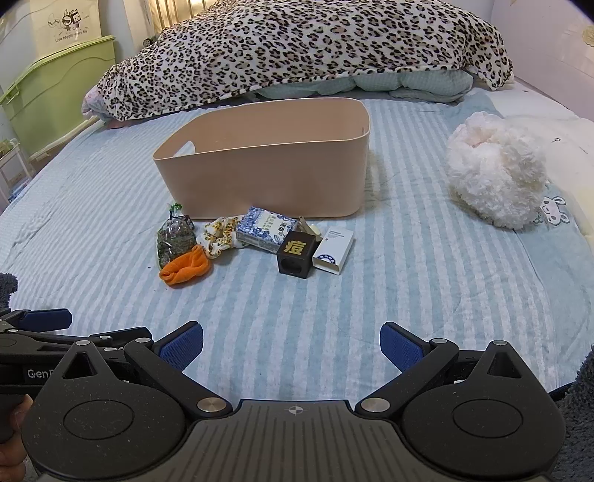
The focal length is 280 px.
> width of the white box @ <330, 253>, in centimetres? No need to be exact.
approximately 3 centimetres
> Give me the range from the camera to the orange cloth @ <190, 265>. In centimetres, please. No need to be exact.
approximately 32 centimetres
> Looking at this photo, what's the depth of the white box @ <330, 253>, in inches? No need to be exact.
approximately 12 inches
